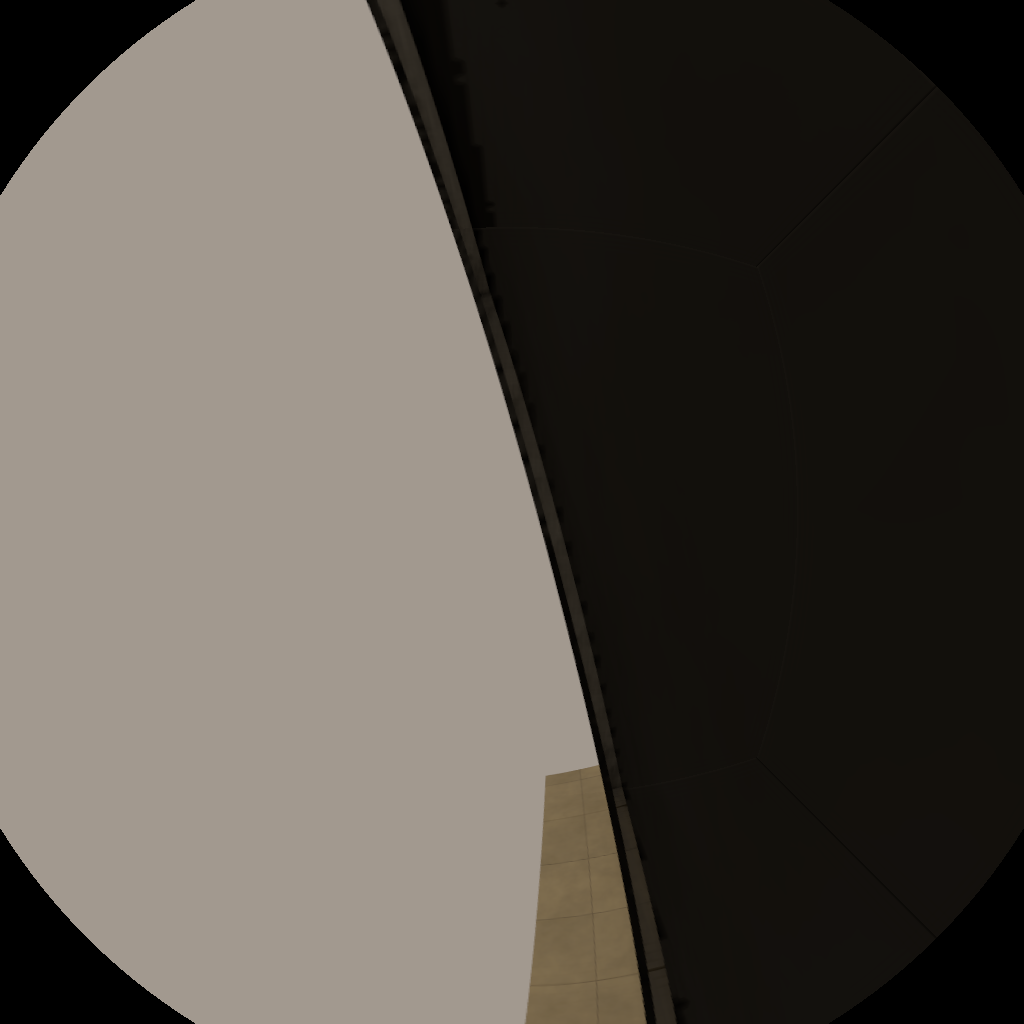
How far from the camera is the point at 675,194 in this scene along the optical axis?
53 mm

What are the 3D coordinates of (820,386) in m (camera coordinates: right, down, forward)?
(0.050, -0.020, 0.041)

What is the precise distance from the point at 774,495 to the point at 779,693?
54 mm

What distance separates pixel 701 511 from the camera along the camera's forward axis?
0.347ft

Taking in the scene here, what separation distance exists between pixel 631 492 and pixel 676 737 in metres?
0.167

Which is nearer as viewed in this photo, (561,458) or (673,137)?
(673,137)

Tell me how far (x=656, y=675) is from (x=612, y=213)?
0.267 m

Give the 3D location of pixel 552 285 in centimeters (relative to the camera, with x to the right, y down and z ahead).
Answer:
(2.8, -15.6, 21.6)

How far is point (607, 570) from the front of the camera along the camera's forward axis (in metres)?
0.373

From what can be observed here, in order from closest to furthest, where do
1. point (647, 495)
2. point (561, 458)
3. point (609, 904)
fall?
point (647, 495) → point (561, 458) → point (609, 904)

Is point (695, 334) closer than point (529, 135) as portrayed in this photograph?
Yes

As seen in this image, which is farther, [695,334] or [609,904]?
[609,904]

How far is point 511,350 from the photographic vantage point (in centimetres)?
126.6

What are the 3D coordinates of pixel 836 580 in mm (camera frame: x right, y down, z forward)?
(59, 12, 47)

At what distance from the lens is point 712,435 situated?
85mm

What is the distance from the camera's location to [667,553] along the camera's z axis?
15.3 centimetres

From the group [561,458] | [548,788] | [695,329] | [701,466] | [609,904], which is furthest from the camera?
[548,788]

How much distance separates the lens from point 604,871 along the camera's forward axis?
86.3cm

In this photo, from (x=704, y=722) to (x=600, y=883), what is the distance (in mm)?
1457

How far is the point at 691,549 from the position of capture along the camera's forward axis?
0.122 metres

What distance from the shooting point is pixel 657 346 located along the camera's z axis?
101 millimetres

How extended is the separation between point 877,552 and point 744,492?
0.139 feet
